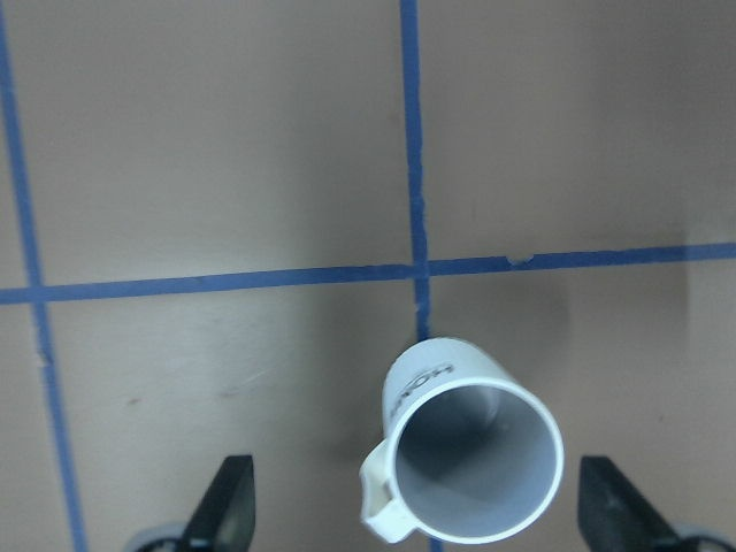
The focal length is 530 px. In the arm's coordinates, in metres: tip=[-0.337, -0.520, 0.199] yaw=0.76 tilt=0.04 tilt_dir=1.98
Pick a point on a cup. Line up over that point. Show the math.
Cup: pixel (497, 449)
Spot straight below the gripper: (389, 345)
Error right in the image: about 0.062 m
Error up in the image: about -0.056 m
Image right, in the arm's axes = (cos(yaw), sin(yaw)) = (cos(0.76), sin(0.76)) = (0.725, 0.689)
Image up, in the arm's axes = (-sin(yaw), cos(yaw)) = (-0.689, 0.725)
Move = error right * image right + error up * image up = 0.062 * (0.725, 0.689) + (-0.056) * (-0.689, 0.725) = (0.084, 0.002) m
New position = tip + move = (-0.337, -0.520) + (0.084, 0.002) = (-0.253, -0.518) m
Distance to move = sqrt(0.084^2 + 0.002^2) = 0.084 m
Already lined up (within 0.02 m)? 0.084 >= 0.02, so no
